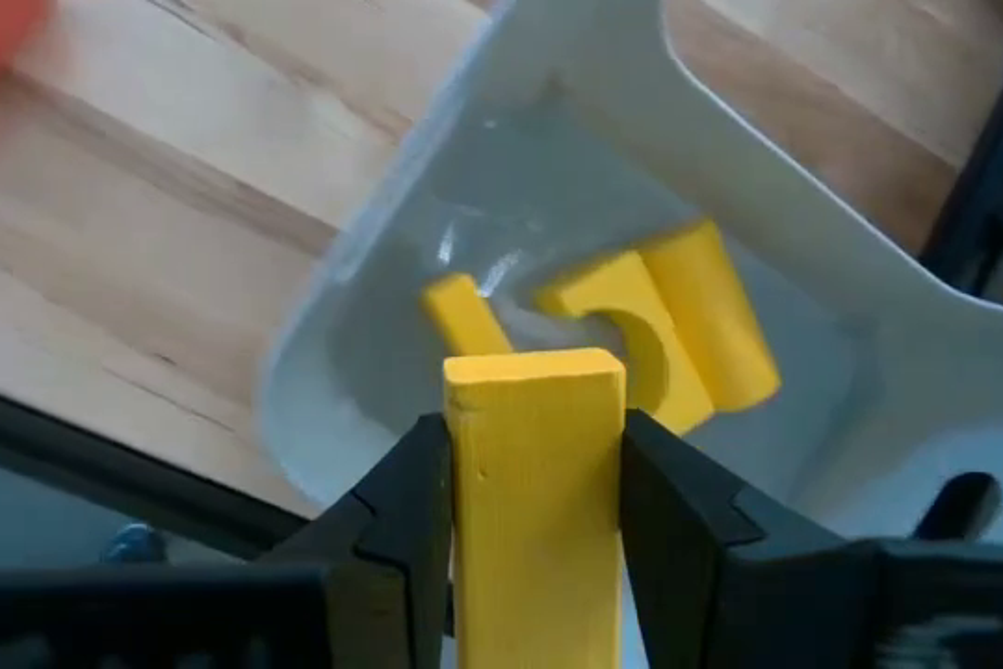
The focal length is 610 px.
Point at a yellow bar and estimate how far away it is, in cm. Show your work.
Position in the image: (691, 270)
Edges: (675, 233), (749, 405)
Size in pixels = sqrt((749 - 675)**2 + (405 - 233)**2) = 187 px
True size ~ 5.8 cm
Distance = focal length * true size / size in pixels = 610 * 5.8 / 187 = 18.9 cm
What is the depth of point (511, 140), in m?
0.21
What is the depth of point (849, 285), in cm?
20.2
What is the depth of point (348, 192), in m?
0.20
